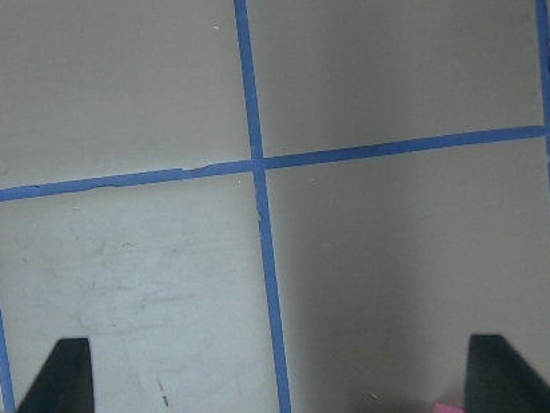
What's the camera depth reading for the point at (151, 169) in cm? 51.1 centimeters
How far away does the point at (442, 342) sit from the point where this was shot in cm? 53.2 centimeters
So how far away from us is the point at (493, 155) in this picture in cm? 51.8 centimeters
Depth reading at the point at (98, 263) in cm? 51.7 centimeters
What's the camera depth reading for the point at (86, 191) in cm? 51.1 centimeters
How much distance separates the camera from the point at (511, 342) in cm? 53.4 centimeters
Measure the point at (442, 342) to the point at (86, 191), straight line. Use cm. 32.2 centimeters
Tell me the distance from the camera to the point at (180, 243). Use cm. 51.8 centimeters
